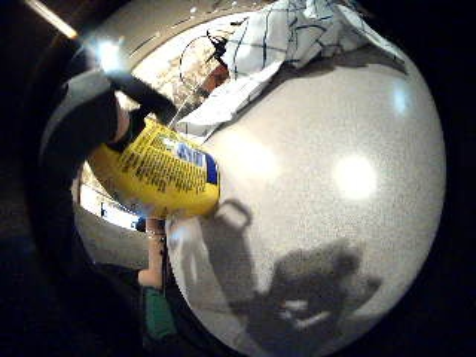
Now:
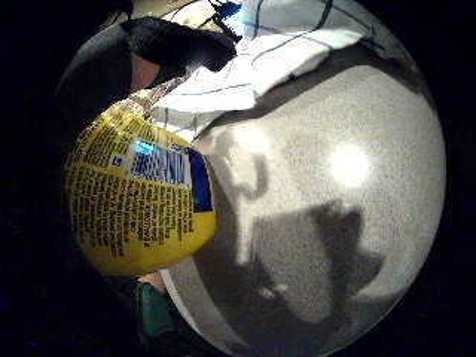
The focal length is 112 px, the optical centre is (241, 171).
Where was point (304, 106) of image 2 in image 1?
[250, 114]
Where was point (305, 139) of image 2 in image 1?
[247, 125]
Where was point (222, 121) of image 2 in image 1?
[220, 129]
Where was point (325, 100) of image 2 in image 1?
[257, 109]
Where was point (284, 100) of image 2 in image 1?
[244, 113]
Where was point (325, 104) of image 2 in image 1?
[257, 111]
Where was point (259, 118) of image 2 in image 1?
[234, 123]
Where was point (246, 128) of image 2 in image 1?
[229, 128]
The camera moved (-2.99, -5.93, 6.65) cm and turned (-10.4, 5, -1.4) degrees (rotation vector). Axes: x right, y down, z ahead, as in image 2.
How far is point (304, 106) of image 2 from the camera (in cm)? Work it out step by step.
Match in image 1: (250, 114)
Lens distortion: too large to triangulate
Estimated depth ≈ 4.7 cm
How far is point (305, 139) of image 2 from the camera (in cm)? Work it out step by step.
Match in image 1: (247, 125)
Lens distortion: too large to triangulate
Estimated depth ≈ 4.4 cm
